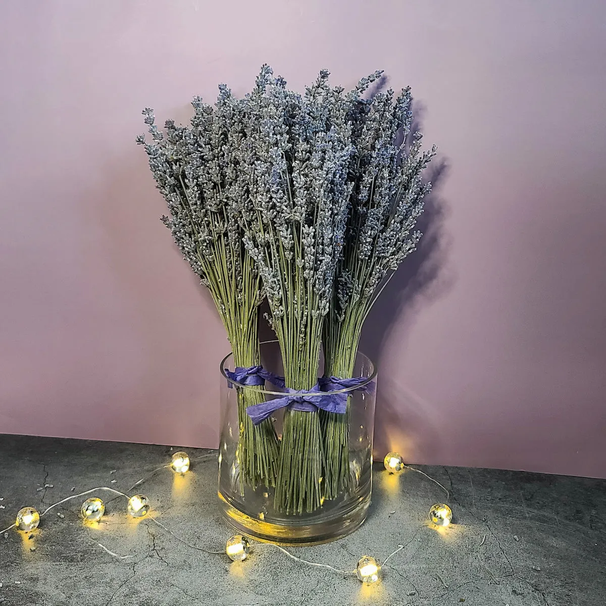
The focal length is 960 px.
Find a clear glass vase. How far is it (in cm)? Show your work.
Pixel: (331, 446)
Endpoints: (276, 343), (293, 543)
Size in pixels = √((293 - 276)² + (543 - 343)²) = 201 px
Physical size ≈ 19.6 cm
Distance from the camera = focal length × physical size / size in pixels = 960 × 19.6 / 201 = 93.6 cm
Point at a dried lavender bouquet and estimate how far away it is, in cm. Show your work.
Pixel: (296, 247)
Endpoints: (284, 81), (302, 511)
Size in pixels = √((302 - 284)² + (511 - 81)²) = 430 px
Physical size ≈ 38.9 cm
Distance from the camera = focal length × physical size / size in pixels = 960 × 38.9 / 430 = 86.8 cm
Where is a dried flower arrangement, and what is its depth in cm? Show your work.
Pixel: (295, 247)
Endpoints: (280, 78), (298, 511)
Size in pixels = √((298 - 280)² + (511 - 78)²) = 433 px
Physical size ≈ 40.7 cm
Distance from the camera = focal length × physical size / size in pixels = 960 × 40.7 / 433 = 90.2 cm
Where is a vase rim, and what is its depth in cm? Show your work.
Pixel: (298, 393)
Endpoints: (221, 373), (374, 379)
Size in pixels = √((374 - 221)² + (379 - 373)²) = 153 px
Physical size ≈ 14.8 cm
Distance from the camera = focal length × physical size / size in pixels = 960 × 14.8 / 153 = 92.9 cm
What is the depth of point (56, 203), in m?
1.026
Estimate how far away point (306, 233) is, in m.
0.843
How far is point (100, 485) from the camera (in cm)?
102.0
